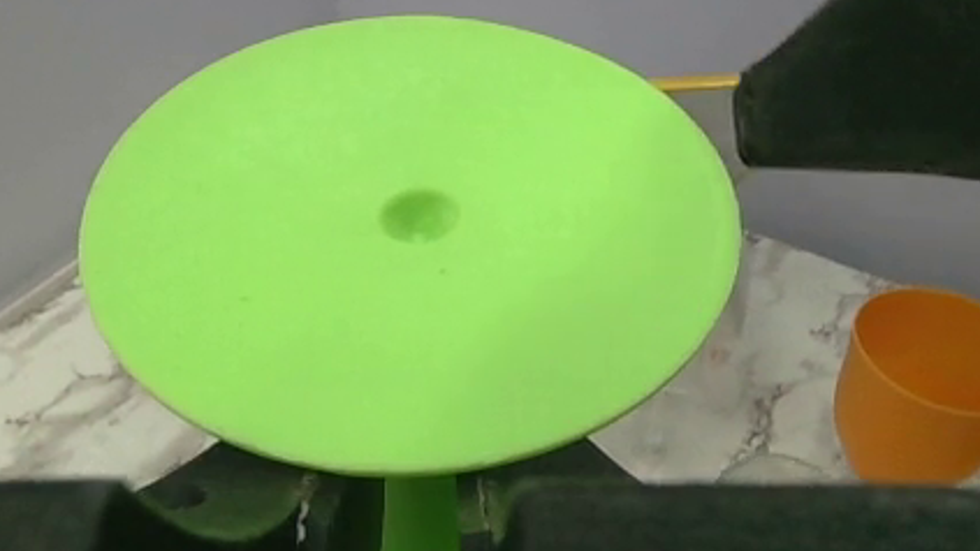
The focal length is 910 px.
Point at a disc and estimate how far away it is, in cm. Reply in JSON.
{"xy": [397, 246], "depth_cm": 10.3}
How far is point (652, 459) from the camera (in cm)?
57.4
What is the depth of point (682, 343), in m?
0.091
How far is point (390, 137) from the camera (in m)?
0.116
